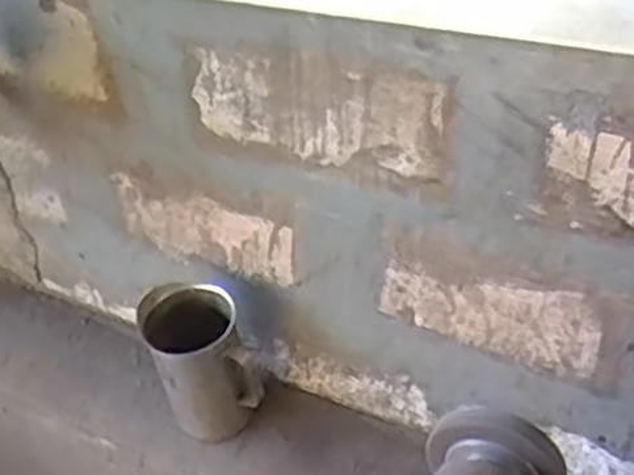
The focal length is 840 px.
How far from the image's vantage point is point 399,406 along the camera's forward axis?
1.16m

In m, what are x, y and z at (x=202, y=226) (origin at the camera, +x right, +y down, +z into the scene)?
(-0.157, -0.015, 1.165)

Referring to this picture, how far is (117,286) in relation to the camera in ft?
4.39

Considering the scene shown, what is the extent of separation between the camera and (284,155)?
101.4 cm

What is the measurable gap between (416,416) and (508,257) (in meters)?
0.32

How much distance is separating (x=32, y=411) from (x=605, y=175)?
94.2cm

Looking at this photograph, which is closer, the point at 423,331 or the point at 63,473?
the point at 423,331

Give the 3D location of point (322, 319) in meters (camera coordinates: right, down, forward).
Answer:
(0.007, 0.112, 1.149)

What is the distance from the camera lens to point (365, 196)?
99.0 cm

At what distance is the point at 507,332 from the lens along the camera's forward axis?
3.253ft

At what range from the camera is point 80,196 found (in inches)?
49.59

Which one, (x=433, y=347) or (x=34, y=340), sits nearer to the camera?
(x=433, y=347)

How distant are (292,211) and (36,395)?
54.7 cm

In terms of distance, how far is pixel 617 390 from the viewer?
3.129ft

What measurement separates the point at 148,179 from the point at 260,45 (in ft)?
1.01

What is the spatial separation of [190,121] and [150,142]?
8.4cm

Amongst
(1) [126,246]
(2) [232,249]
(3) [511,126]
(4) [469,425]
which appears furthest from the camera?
(1) [126,246]

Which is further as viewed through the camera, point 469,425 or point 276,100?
point 276,100

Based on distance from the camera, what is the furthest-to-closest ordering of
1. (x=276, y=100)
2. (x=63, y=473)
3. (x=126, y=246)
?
(x=63, y=473) > (x=126, y=246) > (x=276, y=100)

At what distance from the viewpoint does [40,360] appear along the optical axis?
1364 mm

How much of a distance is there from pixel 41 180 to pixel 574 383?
821 millimetres

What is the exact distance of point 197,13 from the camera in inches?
37.81

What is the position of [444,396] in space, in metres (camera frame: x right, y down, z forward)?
(0.167, 0.209, 1.103)
